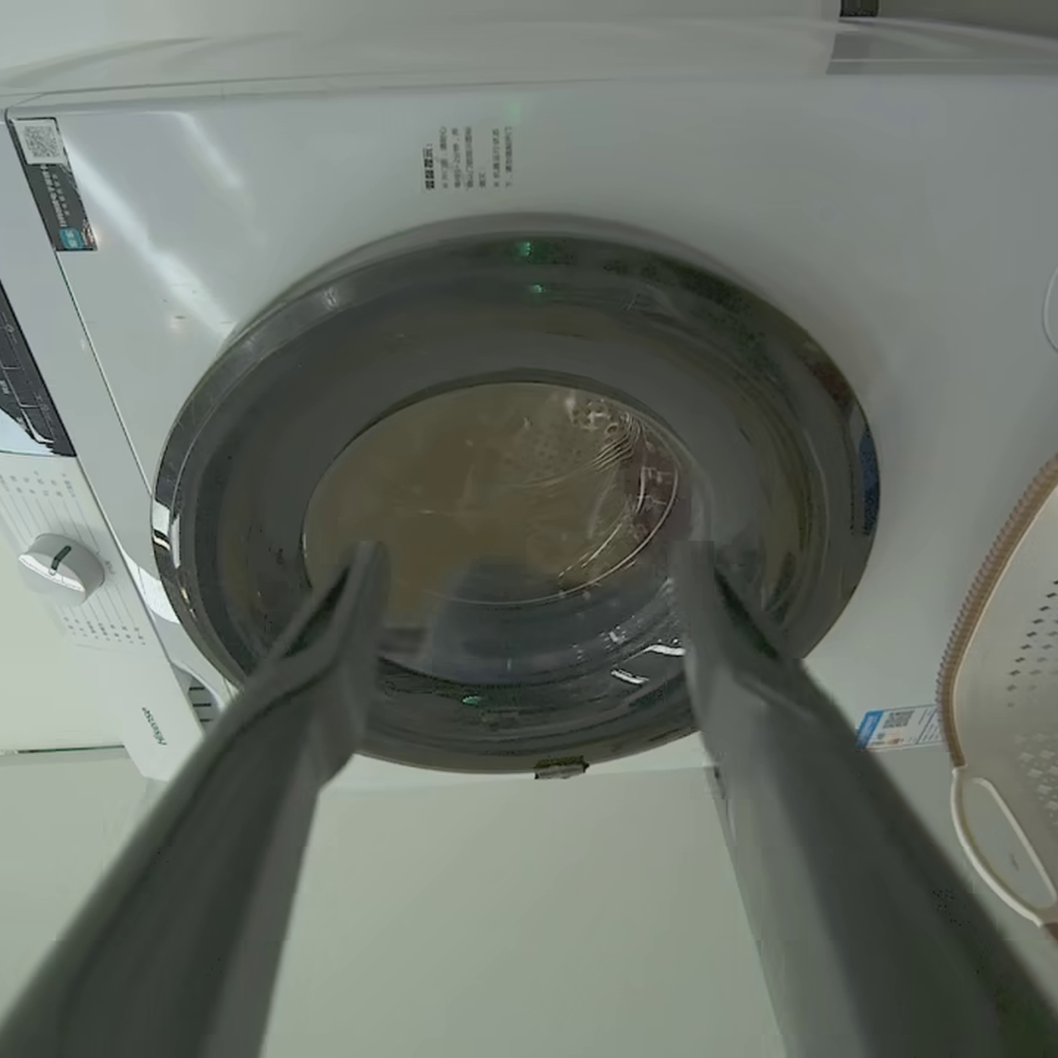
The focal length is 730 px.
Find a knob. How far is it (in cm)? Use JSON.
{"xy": [59, 563], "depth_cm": 51.8}
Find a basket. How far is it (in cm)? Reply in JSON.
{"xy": [1005, 651], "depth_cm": 54.3}
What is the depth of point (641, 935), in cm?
127.0
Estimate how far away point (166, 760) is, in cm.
68.2
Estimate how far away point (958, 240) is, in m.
0.414
